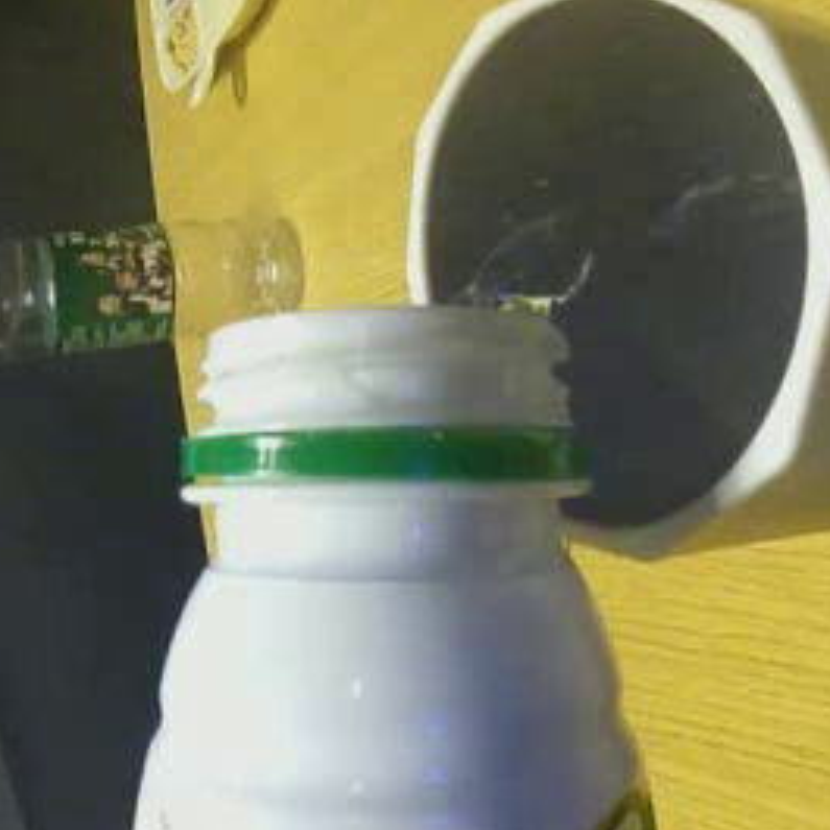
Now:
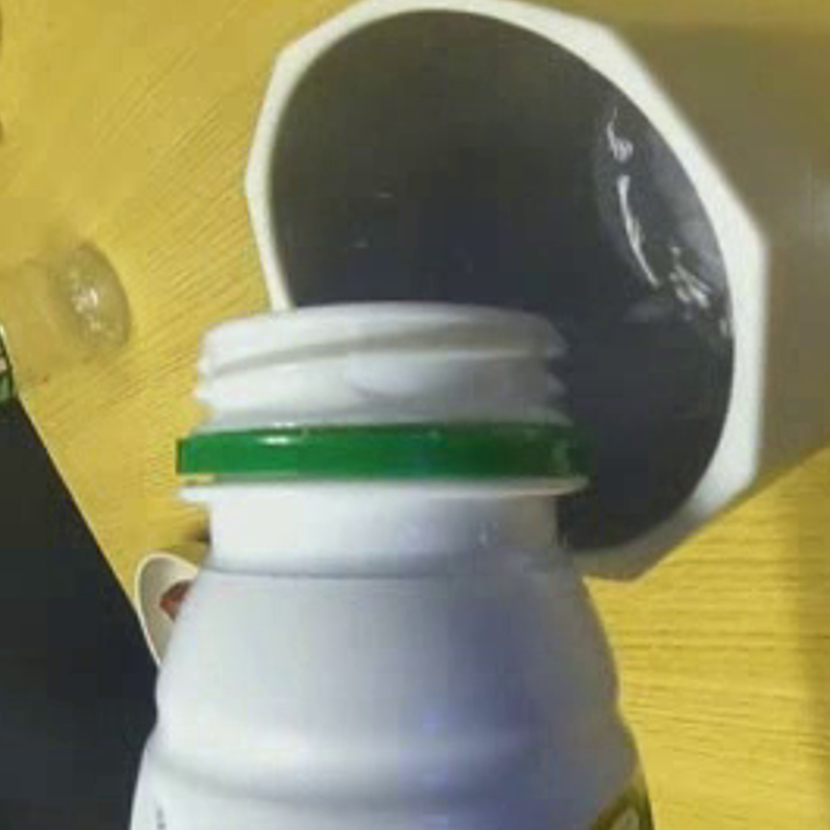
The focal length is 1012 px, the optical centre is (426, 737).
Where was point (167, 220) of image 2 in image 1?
[364, 215]
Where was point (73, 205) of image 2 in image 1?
[286, 179]
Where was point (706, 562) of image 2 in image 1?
[767, 656]
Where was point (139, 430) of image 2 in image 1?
hidden
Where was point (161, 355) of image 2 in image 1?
hidden
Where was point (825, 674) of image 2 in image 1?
out of view
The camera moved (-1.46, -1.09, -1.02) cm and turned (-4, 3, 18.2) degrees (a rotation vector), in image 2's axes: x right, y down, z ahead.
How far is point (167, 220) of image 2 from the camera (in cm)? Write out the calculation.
Same point in image 1: (364, 215)
Lens distortion: too large to triangulate
Depth ≈ 33.9 cm
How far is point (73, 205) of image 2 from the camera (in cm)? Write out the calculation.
Same point in image 1: (286, 179)
Lens distortion: too large to triangulate
Depth ≈ 37.4 cm
